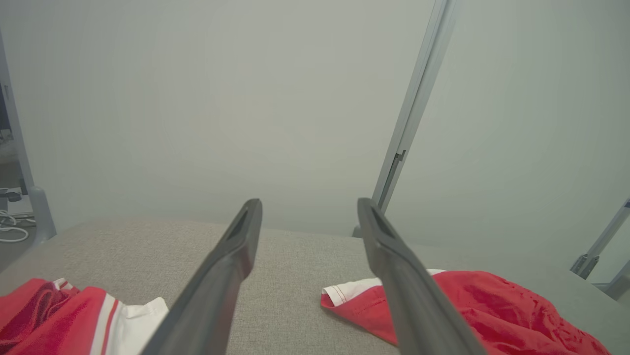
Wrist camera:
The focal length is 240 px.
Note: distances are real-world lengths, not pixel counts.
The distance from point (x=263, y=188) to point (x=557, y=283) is 70cm.
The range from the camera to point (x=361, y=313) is 27cm.
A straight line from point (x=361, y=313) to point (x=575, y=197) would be 108cm long.
